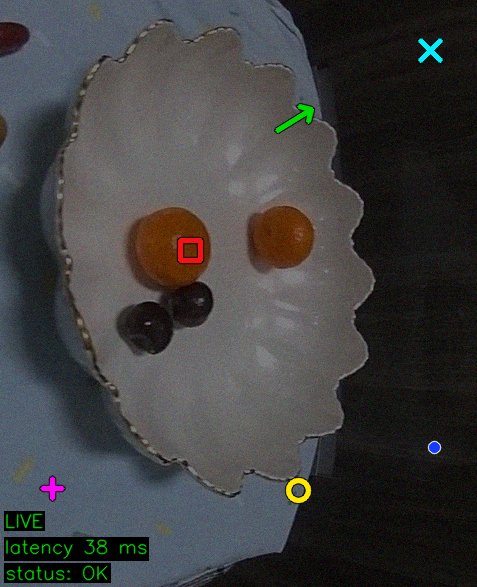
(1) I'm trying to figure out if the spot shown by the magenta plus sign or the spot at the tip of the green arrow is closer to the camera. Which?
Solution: spot shown by the magenta plus sign
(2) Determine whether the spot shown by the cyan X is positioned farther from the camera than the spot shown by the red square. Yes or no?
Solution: Yes.
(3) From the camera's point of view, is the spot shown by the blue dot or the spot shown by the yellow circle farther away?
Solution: spot shown by the blue dot
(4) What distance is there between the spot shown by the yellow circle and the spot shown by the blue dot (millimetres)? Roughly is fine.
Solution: 206
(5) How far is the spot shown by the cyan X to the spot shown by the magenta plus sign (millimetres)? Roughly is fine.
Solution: 678
